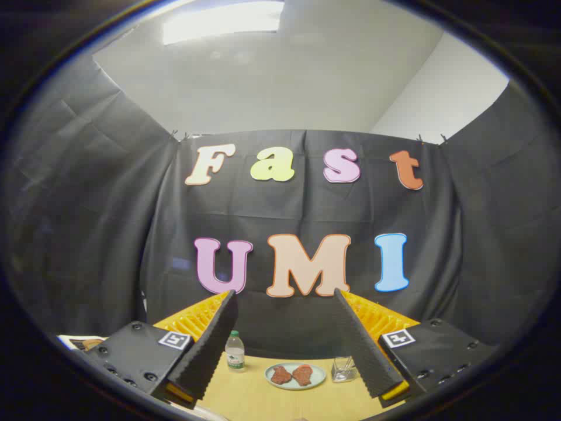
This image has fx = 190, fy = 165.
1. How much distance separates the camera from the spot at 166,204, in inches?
Close to 36.5in.
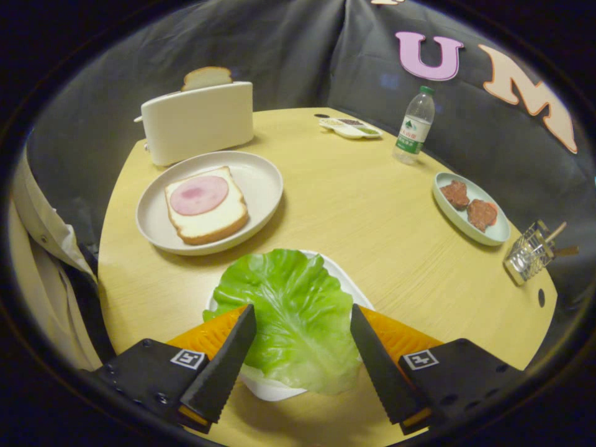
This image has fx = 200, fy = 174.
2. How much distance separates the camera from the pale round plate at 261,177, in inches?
Close to 12.1in.
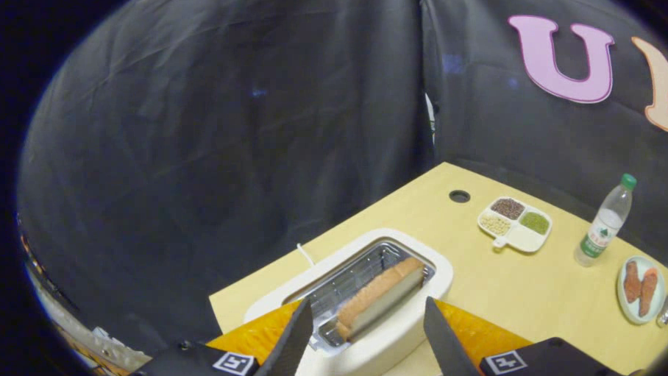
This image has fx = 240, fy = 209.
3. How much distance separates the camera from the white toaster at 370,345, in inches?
Close to 5.5in.
